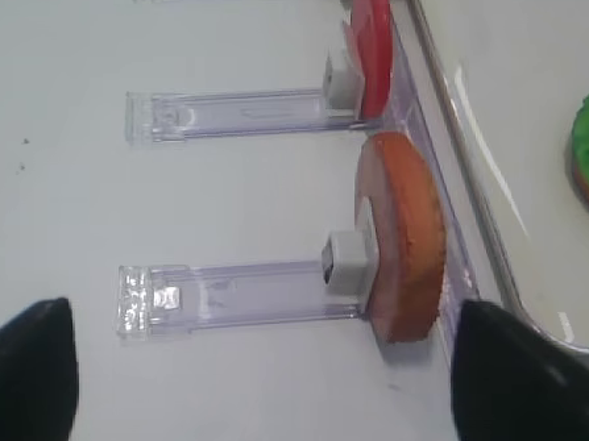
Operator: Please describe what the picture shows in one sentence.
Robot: A red piece and an orange-brown rounded piece stand upright against white blocks on a clear plastic rack, which rests on a white surface, with part of a green object visible at the right edge.
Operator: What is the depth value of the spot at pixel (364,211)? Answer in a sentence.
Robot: By my estimate, the spot at pixel (364,211) is 31.4 centimeters from the camera.
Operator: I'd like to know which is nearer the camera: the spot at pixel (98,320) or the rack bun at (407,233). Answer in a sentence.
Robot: Comparing the spot at pixel (98,320) with the rack bun at (407,233), the nearer to the camera is the rack bun at (407,233).
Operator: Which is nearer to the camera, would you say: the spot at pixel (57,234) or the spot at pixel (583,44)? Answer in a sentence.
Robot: In this photo, of the spot at pixel (57,234) and the spot at pixel (583,44), the one closer to the camera is the spot at pixel (57,234).
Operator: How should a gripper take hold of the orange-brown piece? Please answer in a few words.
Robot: Gently, by its two flat faces.
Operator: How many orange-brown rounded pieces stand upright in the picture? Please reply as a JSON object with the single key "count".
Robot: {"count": 1}
